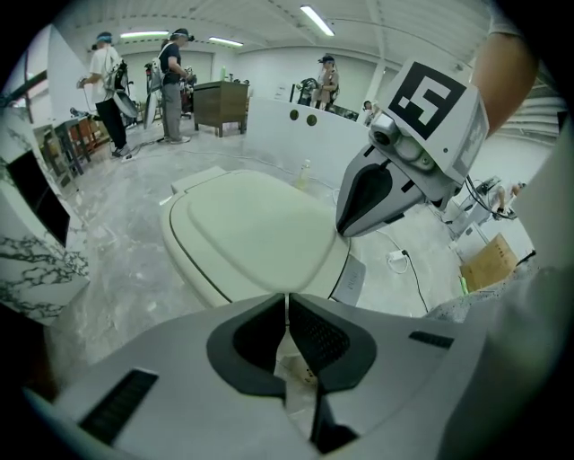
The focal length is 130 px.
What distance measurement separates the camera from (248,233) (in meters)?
0.148

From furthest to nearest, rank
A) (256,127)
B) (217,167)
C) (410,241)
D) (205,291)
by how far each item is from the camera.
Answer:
(256,127) → (410,241) → (217,167) → (205,291)

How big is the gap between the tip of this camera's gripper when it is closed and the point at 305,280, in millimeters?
23

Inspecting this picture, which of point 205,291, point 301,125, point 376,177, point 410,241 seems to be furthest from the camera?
point 301,125

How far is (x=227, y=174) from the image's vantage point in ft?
0.748

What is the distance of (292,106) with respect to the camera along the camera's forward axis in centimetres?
112.3

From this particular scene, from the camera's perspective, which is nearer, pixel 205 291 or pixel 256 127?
pixel 205 291

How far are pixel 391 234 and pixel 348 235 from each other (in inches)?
45.88

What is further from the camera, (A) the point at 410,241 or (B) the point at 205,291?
(A) the point at 410,241

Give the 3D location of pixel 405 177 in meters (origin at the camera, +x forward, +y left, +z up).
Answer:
(0.104, -0.118, 0.049)

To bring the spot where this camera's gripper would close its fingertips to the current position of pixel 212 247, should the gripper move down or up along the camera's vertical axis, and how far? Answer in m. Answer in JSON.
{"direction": "up", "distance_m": 0.032}

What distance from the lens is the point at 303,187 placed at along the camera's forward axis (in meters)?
1.086

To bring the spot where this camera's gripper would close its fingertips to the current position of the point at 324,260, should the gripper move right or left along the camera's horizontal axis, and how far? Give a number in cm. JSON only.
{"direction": "right", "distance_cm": 3.5}

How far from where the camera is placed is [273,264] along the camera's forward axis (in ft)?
0.439

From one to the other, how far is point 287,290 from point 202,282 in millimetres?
83

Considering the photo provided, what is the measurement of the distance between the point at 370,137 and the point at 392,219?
3.89 inches

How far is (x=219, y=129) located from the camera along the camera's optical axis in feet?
5.209

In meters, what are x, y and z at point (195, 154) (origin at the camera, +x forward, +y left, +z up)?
(1.176, 0.942, 0.767)

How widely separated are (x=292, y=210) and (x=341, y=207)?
65 millimetres

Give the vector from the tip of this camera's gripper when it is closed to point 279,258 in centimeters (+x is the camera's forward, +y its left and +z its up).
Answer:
(2.8, 1.5, 2.1)

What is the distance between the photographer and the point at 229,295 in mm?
113

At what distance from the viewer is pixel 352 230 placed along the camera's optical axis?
154mm

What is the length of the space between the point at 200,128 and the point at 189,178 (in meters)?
2.803

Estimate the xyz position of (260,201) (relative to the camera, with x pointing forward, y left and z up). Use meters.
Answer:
(0.183, 0.035, 0.035)

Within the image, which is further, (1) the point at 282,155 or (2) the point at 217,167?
(1) the point at 282,155

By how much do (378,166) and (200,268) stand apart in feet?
0.727

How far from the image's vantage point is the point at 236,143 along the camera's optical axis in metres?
1.566
